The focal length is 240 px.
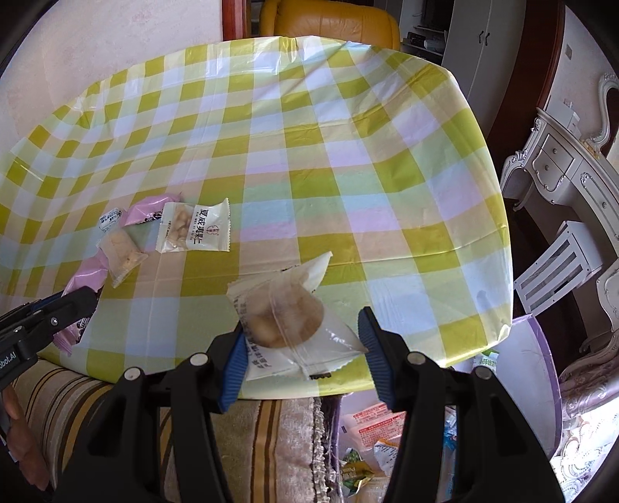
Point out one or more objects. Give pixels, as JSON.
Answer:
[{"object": "clear round-cake packet", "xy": [286, 317]}]

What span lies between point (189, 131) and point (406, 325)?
0.456m

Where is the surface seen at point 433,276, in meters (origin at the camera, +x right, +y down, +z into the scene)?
(0.124, 0.021, 0.215)

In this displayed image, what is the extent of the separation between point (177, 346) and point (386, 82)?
461mm

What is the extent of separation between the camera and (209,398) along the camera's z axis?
0.201ft

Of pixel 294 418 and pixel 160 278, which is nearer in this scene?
pixel 294 418

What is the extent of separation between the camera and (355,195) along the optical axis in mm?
272

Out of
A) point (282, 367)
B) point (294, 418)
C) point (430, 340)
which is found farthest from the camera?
point (430, 340)

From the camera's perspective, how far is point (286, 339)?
0.097 m

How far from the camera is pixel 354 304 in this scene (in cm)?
19.7

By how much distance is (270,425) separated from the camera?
0.136m

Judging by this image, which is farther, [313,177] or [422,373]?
[313,177]

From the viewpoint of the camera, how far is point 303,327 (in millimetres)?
96

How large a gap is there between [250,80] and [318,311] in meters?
0.533

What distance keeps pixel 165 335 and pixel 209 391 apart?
14.2 centimetres

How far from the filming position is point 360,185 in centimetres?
28.2

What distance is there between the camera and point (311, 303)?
9.9 centimetres

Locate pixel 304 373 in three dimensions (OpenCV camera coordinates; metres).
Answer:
(-0.002, 0.054, 0.099)
